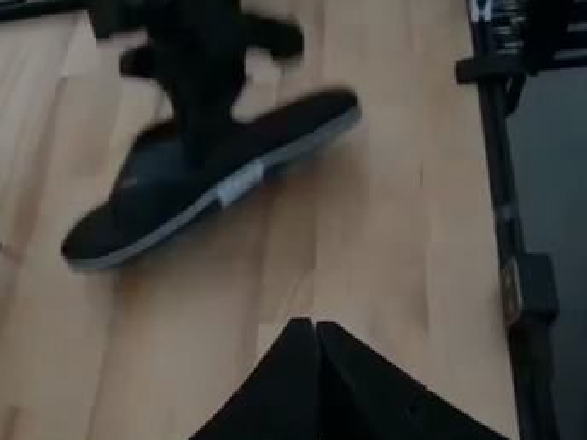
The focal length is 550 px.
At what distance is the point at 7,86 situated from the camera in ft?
2.238

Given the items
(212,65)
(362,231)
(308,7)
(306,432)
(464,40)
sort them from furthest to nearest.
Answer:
(308,7), (464,40), (362,231), (212,65), (306,432)

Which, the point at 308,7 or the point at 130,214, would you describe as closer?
the point at 130,214

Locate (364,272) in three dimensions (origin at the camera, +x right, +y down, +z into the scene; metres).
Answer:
(0.060, 0.045, 0.475)

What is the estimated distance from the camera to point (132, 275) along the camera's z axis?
51.2 centimetres

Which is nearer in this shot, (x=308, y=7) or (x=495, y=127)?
(x=495, y=127)

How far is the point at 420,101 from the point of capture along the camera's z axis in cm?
55.9

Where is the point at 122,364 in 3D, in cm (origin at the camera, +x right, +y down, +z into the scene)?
(-15.0, 12.6, 46.8)

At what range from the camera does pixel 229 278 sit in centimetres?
49.3

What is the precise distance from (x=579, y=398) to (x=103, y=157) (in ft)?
3.591

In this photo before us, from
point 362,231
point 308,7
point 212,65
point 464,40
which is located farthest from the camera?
point 308,7

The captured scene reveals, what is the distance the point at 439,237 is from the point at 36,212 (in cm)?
40.7

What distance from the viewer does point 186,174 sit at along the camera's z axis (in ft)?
1.461

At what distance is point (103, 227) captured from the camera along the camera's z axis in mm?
463

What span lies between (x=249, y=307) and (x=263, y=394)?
0.409 meters

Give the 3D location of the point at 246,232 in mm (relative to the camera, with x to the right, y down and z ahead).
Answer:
(-45, 12, 515)

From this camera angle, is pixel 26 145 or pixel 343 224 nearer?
pixel 343 224

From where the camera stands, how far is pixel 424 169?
51.8 centimetres

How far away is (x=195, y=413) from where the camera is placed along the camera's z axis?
1.431 feet

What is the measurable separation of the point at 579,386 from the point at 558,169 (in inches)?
22.00

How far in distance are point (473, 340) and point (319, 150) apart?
0.751 ft

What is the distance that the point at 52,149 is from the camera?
613mm

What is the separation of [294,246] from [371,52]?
242 millimetres
